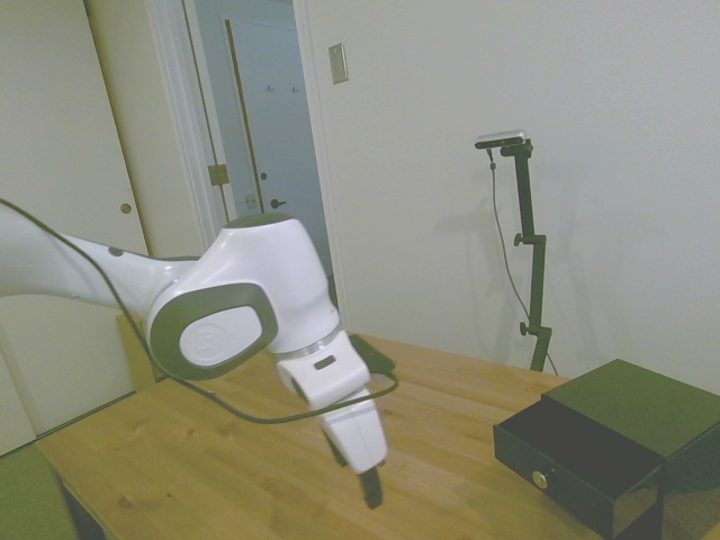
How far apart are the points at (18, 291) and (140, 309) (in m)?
0.11
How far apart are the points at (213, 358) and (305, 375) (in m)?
0.09
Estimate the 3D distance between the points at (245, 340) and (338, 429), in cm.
11.8
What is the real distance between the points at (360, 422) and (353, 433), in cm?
1.2
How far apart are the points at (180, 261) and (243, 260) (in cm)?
14.2
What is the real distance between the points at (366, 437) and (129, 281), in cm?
29.0
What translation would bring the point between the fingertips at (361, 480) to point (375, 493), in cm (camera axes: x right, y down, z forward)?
1.5, -1.1, -5.2
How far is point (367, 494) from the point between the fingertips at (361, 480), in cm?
5.9
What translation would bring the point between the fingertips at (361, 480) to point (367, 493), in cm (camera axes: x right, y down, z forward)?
0.6, -1.4, -5.8
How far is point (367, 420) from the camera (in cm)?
41.7
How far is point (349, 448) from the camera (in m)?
0.41
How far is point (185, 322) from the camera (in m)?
0.37
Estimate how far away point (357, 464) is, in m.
0.42
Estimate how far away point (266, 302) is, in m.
0.40
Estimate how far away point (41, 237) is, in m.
0.40
